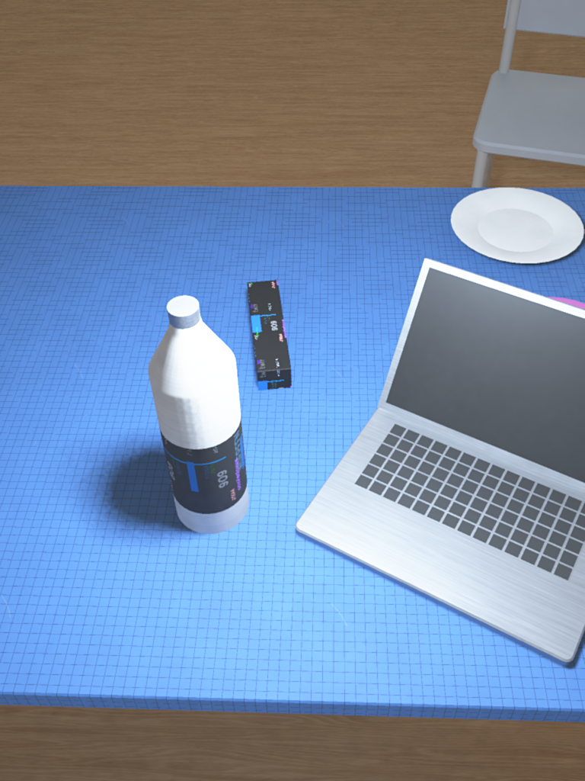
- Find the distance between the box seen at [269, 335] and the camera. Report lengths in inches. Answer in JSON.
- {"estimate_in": 44.9}
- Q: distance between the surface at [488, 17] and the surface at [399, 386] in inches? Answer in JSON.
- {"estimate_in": 123.9}
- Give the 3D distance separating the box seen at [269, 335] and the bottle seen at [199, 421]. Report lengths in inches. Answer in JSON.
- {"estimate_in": 13.6}
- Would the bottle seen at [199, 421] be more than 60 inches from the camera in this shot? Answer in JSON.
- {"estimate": false}
